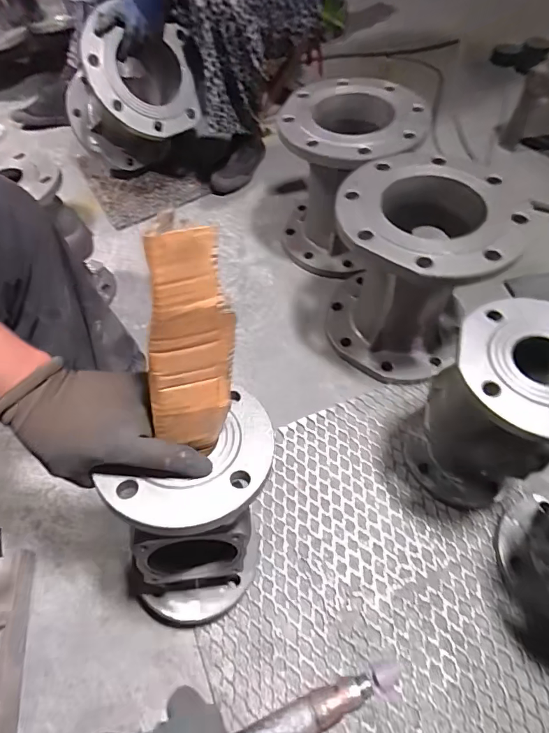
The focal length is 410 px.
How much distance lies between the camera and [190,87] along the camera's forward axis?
3.179ft

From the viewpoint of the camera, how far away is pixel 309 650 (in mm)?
584

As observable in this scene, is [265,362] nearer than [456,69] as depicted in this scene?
Yes

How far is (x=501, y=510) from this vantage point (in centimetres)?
65.5

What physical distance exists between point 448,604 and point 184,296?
0.581 m

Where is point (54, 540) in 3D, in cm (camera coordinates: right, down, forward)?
(-36.0, 28.3, 67.9)

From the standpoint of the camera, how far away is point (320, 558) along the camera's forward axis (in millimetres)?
645

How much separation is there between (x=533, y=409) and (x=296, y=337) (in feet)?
1.596

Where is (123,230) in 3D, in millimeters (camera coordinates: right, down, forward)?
(-408, -370, 1094)

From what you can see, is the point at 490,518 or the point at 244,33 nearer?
the point at 490,518

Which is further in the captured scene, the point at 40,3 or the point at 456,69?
the point at 40,3

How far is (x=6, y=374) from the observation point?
34.8 centimetres

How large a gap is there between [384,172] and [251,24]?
0.529 metres

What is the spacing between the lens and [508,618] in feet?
1.954

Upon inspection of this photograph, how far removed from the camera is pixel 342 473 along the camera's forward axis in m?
0.711

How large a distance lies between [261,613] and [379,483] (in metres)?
0.267

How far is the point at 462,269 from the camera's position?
21.13 inches

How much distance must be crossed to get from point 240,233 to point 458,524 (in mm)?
822

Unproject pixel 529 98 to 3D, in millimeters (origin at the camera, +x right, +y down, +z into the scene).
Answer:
(617, -649, 987)

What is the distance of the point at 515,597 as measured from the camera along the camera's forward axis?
604 mm

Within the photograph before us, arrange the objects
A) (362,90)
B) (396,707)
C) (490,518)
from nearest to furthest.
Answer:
(396,707) → (490,518) → (362,90)

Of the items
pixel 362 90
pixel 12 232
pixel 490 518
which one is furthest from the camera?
pixel 362 90

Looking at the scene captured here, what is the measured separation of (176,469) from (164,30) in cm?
103.6
